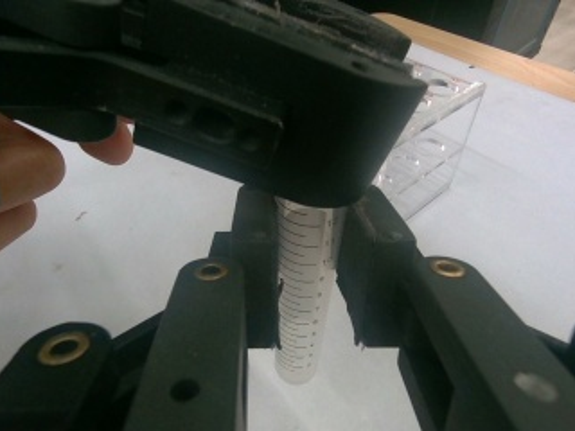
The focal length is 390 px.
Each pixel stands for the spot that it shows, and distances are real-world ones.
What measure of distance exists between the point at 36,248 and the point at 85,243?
29 millimetres

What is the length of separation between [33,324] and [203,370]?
0.190 m

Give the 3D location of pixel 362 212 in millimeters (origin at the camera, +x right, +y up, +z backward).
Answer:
(16, 1, -84)

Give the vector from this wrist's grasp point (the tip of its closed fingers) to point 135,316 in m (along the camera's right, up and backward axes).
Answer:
(-0.083, -0.045, -0.084)

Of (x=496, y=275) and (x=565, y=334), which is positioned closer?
(x=565, y=334)

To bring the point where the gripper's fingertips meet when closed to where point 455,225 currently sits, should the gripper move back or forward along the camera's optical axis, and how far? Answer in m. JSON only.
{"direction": "forward", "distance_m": 0.124}

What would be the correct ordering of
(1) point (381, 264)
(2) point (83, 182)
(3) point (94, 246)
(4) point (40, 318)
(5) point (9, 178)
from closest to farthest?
(1) point (381, 264), (5) point (9, 178), (4) point (40, 318), (3) point (94, 246), (2) point (83, 182)

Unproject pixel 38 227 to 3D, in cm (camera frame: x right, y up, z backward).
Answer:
(-15.7, -0.7, -24.1)

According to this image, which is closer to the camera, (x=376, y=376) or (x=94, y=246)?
(x=376, y=376)

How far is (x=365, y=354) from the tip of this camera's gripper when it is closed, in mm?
95

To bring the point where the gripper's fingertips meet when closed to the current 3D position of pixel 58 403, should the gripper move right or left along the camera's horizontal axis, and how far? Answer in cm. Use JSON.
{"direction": "left", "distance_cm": 3.4}

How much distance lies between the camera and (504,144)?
0.953 ft

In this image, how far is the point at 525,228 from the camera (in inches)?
9.18

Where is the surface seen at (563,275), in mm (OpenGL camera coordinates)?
(147, -32, -210)

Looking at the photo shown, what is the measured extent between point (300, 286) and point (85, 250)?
0.181 meters

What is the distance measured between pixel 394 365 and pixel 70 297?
0.551 feet

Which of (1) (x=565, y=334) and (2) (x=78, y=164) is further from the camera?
(2) (x=78, y=164)

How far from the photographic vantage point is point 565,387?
0.048 meters

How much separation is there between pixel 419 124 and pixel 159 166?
7.19 inches

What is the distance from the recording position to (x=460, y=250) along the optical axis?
0.733ft

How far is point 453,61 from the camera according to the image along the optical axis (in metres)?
0.385

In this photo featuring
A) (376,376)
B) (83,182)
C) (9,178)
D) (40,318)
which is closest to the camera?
(9,178)

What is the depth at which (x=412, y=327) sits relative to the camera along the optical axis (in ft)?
0.256

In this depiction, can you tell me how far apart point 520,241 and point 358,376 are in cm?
12.8

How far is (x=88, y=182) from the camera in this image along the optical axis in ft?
0.887

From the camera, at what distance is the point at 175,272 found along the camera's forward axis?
0.216 metres

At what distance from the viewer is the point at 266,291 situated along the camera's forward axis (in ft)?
0.251
